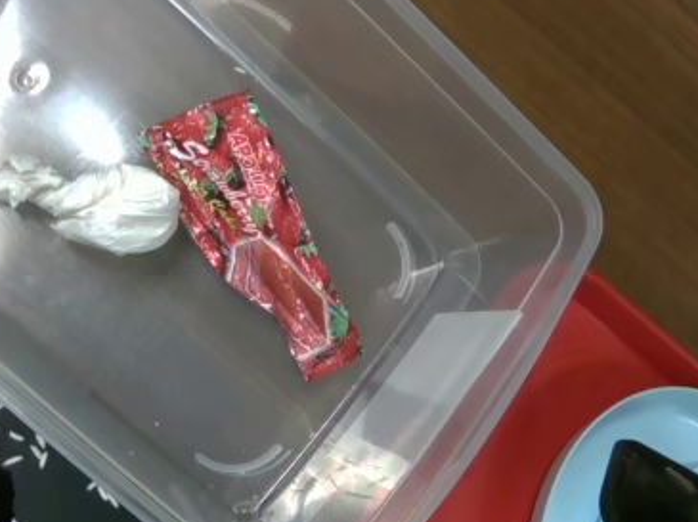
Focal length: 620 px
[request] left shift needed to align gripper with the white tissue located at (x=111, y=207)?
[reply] yes
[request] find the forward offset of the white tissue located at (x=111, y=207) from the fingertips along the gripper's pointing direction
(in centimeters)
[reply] 15.7
